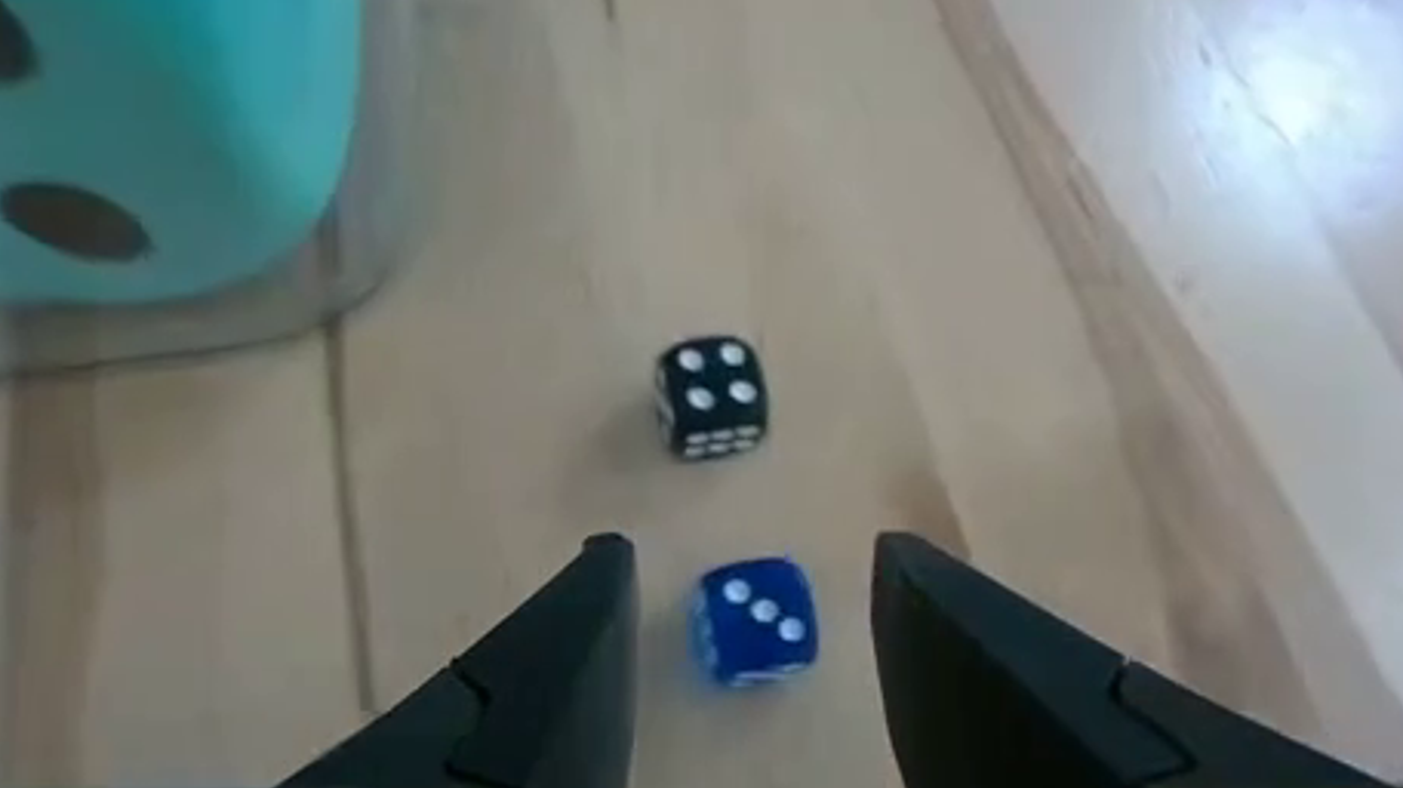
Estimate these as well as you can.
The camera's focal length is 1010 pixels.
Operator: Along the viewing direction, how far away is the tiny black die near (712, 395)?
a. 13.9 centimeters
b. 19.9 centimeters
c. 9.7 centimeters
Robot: a.
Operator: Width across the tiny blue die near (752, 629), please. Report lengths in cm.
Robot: 1.5 centimeters
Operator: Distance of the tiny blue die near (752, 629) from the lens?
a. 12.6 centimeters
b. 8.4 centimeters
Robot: a.
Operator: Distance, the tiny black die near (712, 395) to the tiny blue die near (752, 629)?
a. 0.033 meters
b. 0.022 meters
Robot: a.
